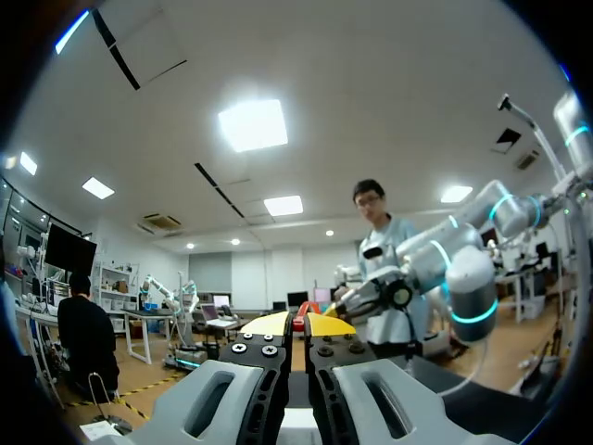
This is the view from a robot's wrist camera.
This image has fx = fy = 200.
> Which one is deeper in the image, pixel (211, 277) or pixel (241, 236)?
pixel (211, 277)
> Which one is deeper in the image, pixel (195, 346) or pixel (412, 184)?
pixel (412, 184)
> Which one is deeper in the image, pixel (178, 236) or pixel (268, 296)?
pixel (268, 296)
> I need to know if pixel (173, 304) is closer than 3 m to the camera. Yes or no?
yes
